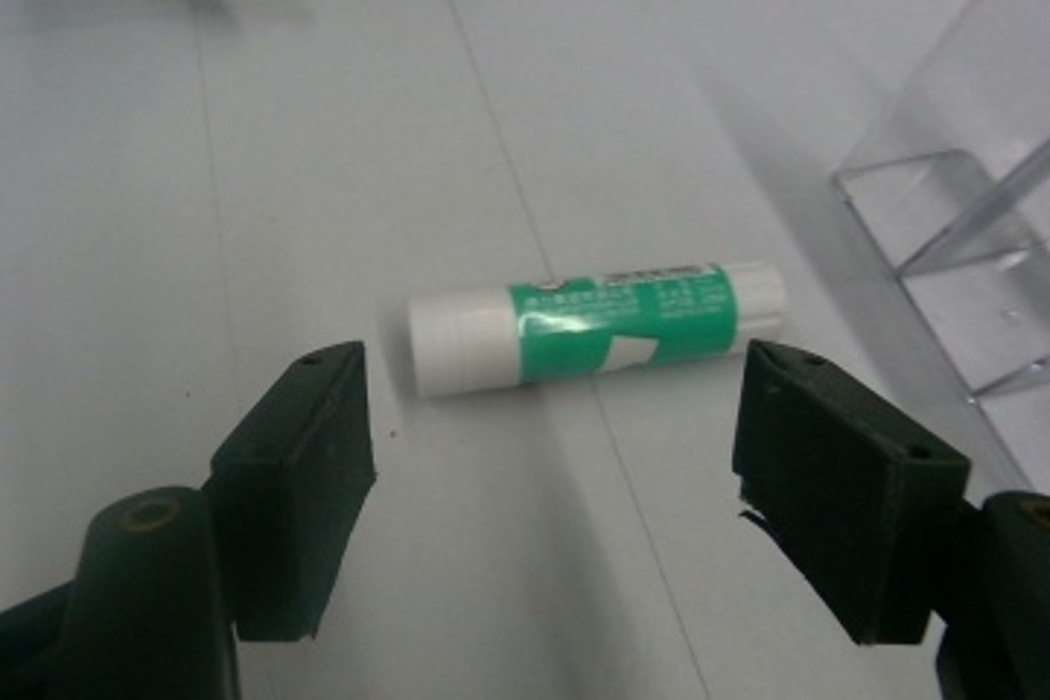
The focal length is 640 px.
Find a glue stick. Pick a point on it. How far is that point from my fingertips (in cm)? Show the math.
Where the fingertips would meet: at (547, 386), depth ≈ 11.2 cm
Glue stick: at (523, 333), depth ≈ 15.3 cm
Forward = object depth - fingertip depth = 15.3 - 11.2 = 4.1 cm
Right of the fingertips ≈ -0.3 cm
Down from the fingertips ≈ -1.0 cm
Total distance = √(forward² + right² + down²) = √(4.1² + (-0.3)² + (-1.0)²) = 4.2 cm
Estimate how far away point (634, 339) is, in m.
0.157
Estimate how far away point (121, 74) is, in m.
0.210
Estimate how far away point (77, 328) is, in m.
0.170
